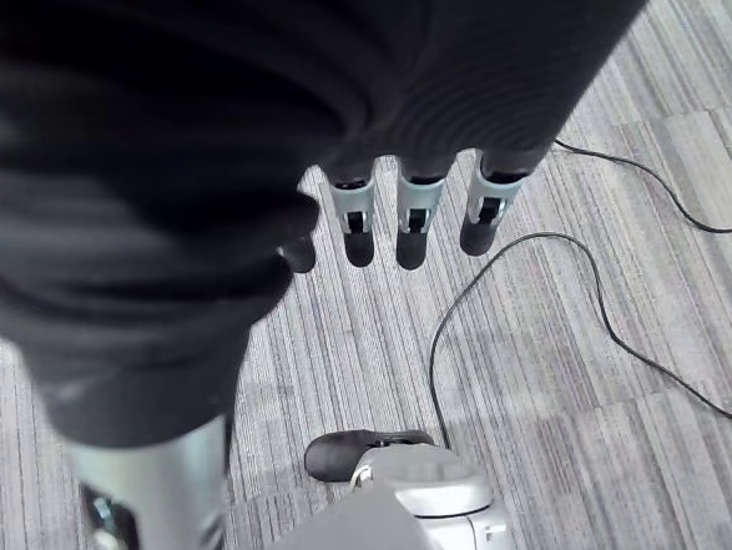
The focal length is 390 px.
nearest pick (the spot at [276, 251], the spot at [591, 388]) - The spot at [276, 251]
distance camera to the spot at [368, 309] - 595 mm
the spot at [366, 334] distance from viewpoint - 584 mm
